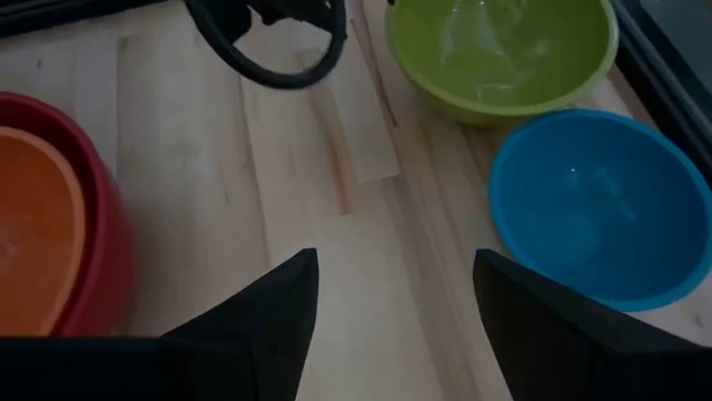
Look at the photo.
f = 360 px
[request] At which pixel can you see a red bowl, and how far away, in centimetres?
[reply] [106, 255], 22.2 centimetres
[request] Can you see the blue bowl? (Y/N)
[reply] Y
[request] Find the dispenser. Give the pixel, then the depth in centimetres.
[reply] I can't see the dispenser here.
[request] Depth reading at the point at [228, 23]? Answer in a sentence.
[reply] The camera is separated from the point at [228, 23] by 24.5 centimetres.
